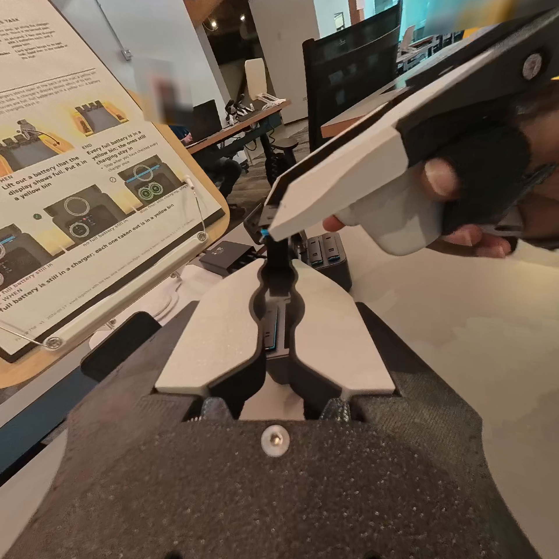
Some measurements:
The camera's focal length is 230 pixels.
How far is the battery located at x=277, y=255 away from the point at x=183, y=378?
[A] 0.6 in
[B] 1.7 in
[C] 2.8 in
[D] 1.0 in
[C] 2.8 in

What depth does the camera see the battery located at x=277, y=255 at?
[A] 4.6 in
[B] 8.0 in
[A] 4.6 in

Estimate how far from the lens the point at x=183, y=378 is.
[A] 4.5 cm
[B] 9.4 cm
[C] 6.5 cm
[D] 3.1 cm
[C] 6.5 cm

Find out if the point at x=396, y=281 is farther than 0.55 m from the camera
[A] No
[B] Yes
[A] No

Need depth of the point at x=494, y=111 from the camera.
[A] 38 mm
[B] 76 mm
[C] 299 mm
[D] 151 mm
[B] 76 mm

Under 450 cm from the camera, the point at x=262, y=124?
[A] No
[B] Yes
[B] Yes

